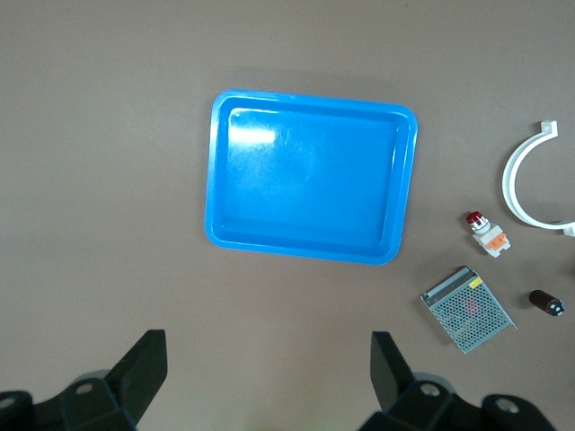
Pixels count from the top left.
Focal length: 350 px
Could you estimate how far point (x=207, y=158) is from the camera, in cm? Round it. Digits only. 61
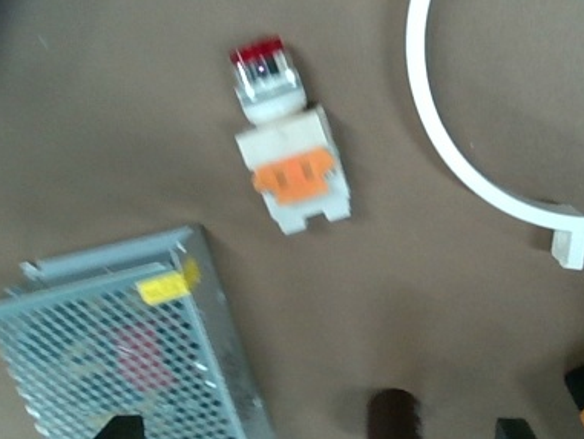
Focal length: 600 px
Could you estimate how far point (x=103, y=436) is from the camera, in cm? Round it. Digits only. 14
